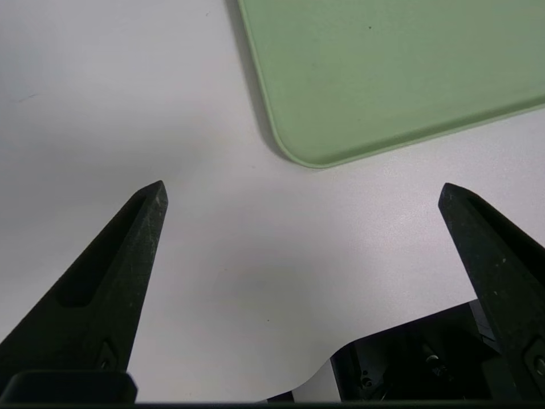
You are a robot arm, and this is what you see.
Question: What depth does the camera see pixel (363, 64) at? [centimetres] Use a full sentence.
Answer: Pixel (363, 64) appears at a camera distance of 26.4 centimetres.

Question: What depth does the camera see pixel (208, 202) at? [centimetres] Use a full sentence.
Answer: Pixel (208, 202) appears at a camera distance of 26.3 centimetres.

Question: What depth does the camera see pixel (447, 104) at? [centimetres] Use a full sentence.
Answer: Pixel (447, 104) appears at a camera distance of 27.7 centimetres.

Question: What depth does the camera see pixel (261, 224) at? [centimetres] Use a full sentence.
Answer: Pixel (261, 224) appears at a camera distance of 27.1 centimetres.

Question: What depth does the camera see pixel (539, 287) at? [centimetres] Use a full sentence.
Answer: Pixel (539, 287) appears at a camera distance of 7.8 centimetres.

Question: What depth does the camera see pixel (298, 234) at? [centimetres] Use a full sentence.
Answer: Pixel (298, 234) appears at a camera distance of 27.5 centimetres.

